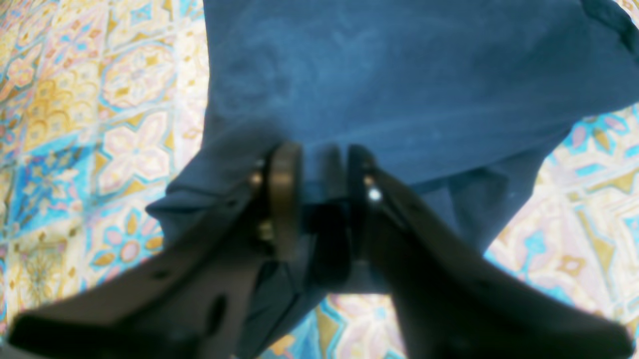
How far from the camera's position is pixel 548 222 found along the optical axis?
6.93 inches

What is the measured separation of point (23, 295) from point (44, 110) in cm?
18.3

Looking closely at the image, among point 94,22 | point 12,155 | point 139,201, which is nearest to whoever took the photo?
point 139,201

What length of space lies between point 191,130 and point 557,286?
0.291 meters

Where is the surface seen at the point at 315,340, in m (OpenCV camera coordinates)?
(-0.003, 0.102, 0.174)

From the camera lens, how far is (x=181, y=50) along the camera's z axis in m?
0.279

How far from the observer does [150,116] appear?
0.839 ft

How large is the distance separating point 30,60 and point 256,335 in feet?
1.322

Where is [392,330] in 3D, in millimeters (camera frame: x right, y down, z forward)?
(45, 94, 170)

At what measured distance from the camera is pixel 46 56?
1.011 feet

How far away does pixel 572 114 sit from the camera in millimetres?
164

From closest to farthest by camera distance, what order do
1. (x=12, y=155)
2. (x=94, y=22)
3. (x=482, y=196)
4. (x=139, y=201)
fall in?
1. (x=482, y=196)
2. (x=139, y=201)
3. (x=12, y=155)
4. (x=94, y=22)

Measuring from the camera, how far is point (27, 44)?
0.321 meters

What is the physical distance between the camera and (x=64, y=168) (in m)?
0.251

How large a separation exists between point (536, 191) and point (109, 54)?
1.354 ft

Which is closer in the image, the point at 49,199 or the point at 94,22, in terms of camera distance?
the point at 49,199

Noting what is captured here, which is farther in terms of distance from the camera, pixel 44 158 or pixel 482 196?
pixel 44 158

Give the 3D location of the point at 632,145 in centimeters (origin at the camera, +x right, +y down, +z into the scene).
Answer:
(21.4, -2.3, 18.4)

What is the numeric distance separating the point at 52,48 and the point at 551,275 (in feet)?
1.702

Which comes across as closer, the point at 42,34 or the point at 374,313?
the point at 374,313

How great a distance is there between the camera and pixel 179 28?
0.290 m

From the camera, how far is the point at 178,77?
0.267m

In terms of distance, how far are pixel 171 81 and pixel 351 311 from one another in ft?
0.859
